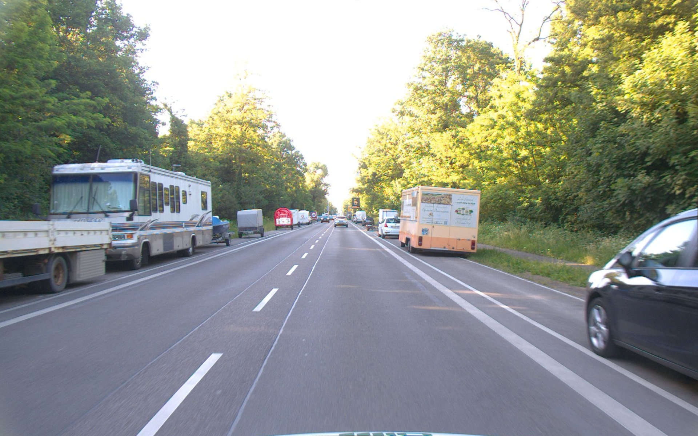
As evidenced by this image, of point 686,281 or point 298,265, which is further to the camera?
point 298,265

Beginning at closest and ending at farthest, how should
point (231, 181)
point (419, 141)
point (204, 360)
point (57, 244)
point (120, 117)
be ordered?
point (204, 360), point (57, 244), point (120, 117), point (419, 141), point (231, 181)

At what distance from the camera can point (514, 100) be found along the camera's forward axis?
33519 mm

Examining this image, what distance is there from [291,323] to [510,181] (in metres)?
28.1

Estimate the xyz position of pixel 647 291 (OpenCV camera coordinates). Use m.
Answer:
(2.87, 0.72, 5.76)

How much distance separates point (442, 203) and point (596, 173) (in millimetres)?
5925

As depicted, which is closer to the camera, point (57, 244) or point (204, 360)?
point (204, 360)

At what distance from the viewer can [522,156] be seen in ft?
107

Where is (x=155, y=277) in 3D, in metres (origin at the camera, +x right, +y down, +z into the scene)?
(-5.20, 1.55, 15.28)

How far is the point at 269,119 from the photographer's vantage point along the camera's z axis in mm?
71050

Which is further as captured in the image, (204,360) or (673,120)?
(673,120)

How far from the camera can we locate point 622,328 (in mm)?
6239

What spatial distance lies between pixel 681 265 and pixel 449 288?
24.5 feet

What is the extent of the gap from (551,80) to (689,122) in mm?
8727

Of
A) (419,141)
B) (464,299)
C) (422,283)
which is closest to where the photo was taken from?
(464,299)

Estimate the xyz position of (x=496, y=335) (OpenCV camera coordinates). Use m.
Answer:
(1.87, 1.52, 7.73)

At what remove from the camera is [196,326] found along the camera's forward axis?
813 centimetres

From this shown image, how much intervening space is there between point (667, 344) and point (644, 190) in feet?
49.2

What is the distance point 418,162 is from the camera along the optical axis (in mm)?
63172

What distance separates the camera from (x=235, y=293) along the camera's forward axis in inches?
457

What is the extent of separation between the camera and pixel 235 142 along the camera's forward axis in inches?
2898

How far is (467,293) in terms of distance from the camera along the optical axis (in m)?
12.1

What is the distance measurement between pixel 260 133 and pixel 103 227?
211 feet
